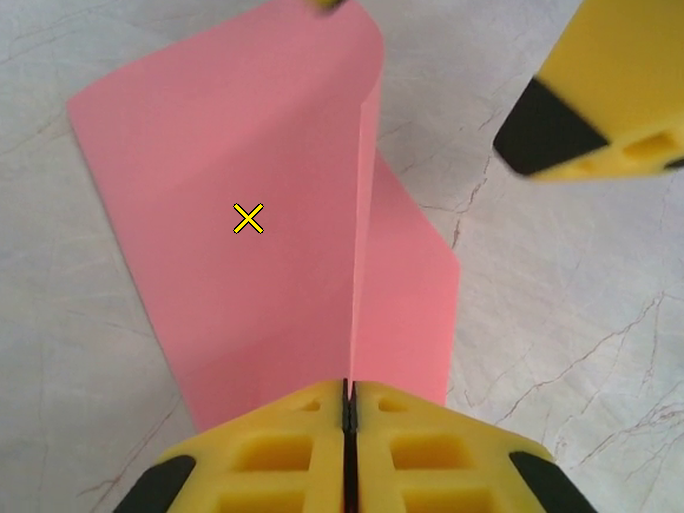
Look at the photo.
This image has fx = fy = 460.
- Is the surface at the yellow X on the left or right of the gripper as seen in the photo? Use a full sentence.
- Relative to the end effector, the surface at the yellow X falls on the left.
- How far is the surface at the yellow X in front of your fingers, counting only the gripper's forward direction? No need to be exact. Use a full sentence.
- Counting only the direction the gripper points, the surface at the yellow X is ahead of the jaw tips by 7 cm.
